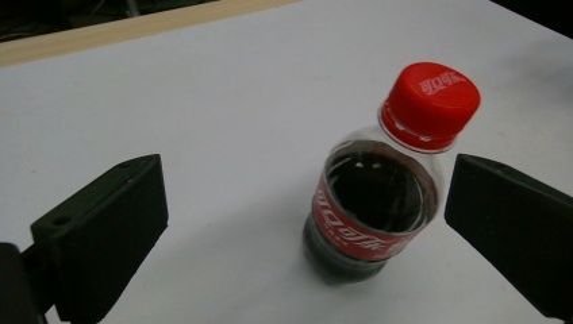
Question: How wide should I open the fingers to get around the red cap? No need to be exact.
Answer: 0.03m

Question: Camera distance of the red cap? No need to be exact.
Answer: 0.12m

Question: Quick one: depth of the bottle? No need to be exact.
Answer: 0.15m

